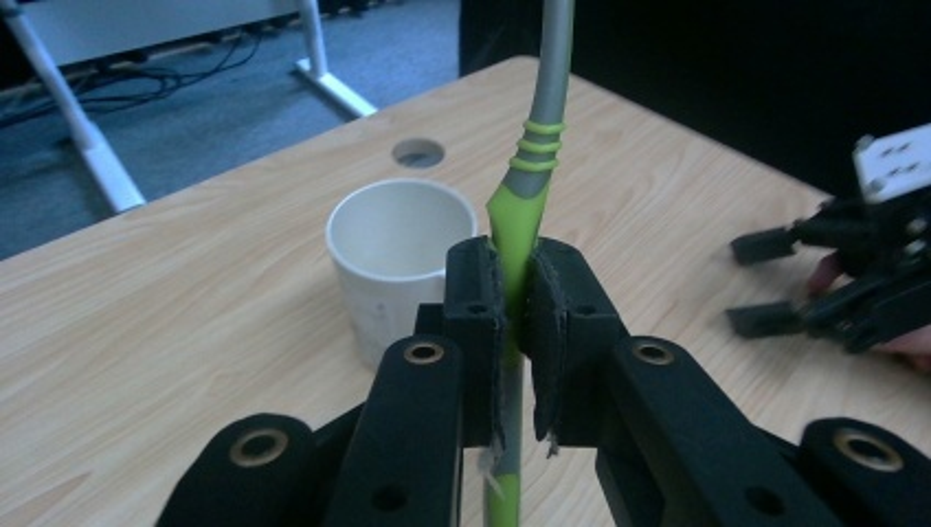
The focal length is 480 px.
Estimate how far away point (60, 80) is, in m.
1.236
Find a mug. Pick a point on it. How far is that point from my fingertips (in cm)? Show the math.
Where the fingertips would meet: pixel (506, 295), depth ≈ 11.4 cm
Mug: pixel (402, 258), depth ≈ 29.4 cm
Forward = object depth - fingertip depth = 29.4 - 11.4 = 18.0 cm
Right of the fingertips ≈ -4.8 cm
Down from the fingertips ≈ -1.1 cm
Total distance = √(forward² + right² + down²) = √(18.0² + (-4.8)² + (-1.1)²) = 18.7 cm
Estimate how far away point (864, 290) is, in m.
0.267
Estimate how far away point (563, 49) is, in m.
0.090
